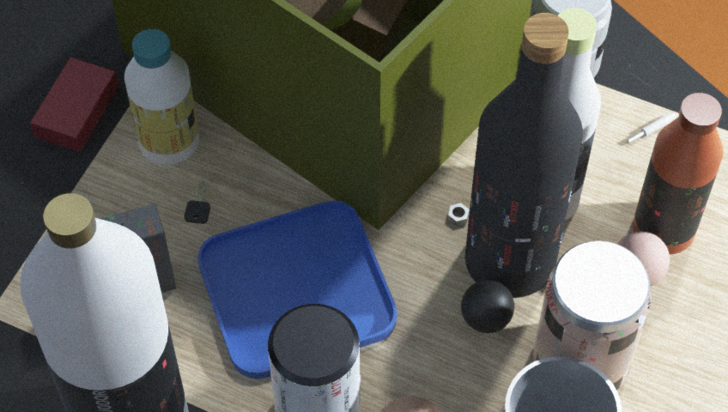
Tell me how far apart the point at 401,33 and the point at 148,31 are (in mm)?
265

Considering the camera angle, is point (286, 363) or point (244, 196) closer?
point (286, 363)

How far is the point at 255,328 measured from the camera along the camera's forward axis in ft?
4.085

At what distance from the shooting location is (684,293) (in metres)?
1.265

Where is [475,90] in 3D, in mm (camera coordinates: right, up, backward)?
(93, 97, -1295)

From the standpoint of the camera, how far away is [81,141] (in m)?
1.334

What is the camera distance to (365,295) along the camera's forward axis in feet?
4.136

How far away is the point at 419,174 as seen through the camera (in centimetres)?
130.1

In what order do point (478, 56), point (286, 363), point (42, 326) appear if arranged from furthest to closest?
point (478, 56), point (286, 363), point (42, 326)

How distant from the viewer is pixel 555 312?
3.706 ft

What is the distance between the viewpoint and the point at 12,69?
1389 mm

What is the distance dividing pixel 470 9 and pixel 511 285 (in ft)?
0.743

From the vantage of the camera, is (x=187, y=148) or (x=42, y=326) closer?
(x=42, y=326)

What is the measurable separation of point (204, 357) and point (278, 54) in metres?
0.249

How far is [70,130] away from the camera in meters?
1.325

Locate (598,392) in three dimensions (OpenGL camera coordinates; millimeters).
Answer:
(174, -138, -1144)

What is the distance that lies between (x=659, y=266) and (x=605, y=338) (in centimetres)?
14.0

